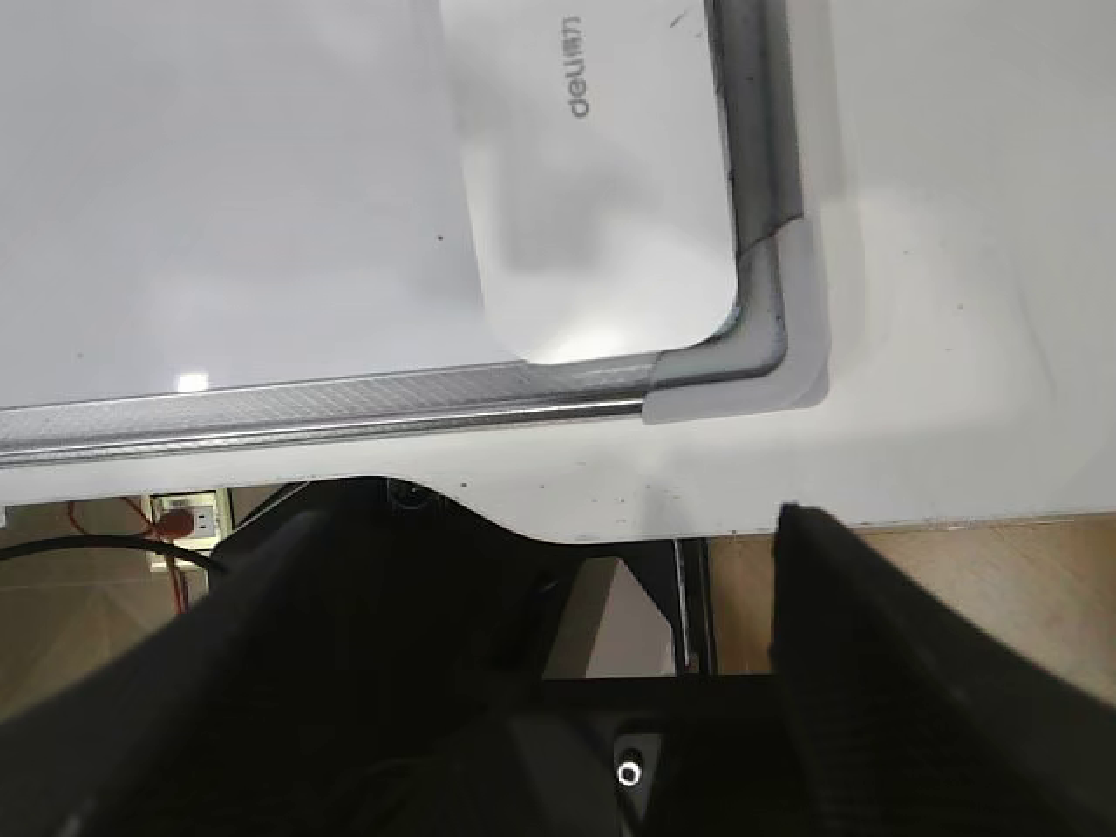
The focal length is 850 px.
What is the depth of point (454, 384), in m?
0.240
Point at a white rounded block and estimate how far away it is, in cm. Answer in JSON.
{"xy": [593, 175], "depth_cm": 19.9}
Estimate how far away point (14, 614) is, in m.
1.072
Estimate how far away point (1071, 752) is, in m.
0.066
